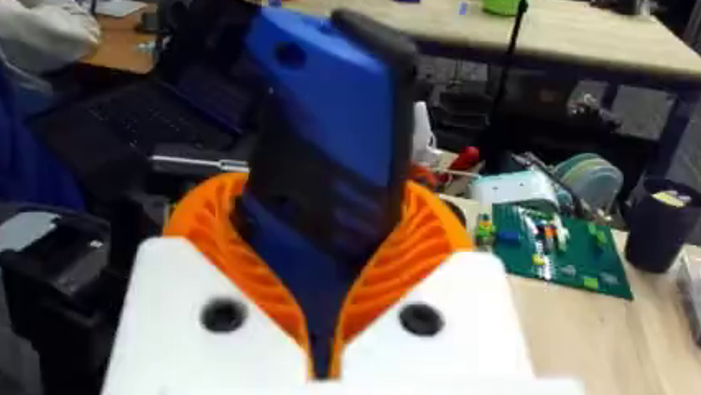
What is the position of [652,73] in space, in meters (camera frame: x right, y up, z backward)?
(1.013, 0.422, -2.096)

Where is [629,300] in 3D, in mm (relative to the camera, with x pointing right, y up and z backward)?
(328, -121, -753)

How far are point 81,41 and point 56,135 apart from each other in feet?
1.690

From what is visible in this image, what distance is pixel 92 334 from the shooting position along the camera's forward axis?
0.348 metres

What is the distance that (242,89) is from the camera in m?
0.994

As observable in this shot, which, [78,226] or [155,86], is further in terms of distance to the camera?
[155,86]

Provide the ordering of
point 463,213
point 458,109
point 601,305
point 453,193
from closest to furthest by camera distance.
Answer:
point 601,305 < point 463,213 < point 453,193 < point 458,109

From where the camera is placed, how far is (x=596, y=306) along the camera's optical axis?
73.6 centimetres

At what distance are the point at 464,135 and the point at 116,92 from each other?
6.242 feet

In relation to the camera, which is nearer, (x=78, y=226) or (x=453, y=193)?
(x=78, y=226)

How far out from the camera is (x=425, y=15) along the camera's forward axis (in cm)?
236.3

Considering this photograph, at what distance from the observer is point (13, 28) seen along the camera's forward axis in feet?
4.218

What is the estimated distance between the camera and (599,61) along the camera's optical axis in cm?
210.7

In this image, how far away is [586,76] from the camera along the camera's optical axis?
7.015 feet

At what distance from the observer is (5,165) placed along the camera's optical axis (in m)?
1.421

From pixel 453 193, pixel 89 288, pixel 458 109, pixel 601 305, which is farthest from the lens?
pixel 458 109

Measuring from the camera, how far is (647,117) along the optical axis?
3.698 m

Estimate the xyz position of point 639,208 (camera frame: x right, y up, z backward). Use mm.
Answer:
(363, -12, -797)

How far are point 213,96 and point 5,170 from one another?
738 mm

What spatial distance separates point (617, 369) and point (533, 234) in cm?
22.6

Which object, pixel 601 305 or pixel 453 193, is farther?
pixel 453 193

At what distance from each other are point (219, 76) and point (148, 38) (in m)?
0.874

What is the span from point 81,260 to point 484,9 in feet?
7.971
